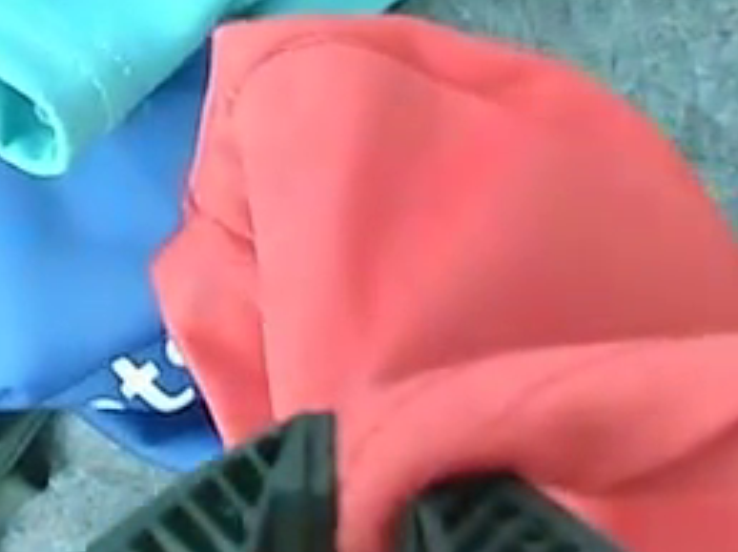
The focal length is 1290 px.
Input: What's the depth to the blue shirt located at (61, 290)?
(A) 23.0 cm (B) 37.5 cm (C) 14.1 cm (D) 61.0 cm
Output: A
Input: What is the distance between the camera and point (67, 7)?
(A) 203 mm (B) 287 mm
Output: A
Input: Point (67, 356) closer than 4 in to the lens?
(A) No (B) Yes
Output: A
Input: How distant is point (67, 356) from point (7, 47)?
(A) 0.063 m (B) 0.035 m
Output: A
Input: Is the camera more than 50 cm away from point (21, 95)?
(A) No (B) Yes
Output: A
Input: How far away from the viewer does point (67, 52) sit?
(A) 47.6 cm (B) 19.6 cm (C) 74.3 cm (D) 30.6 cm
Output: B
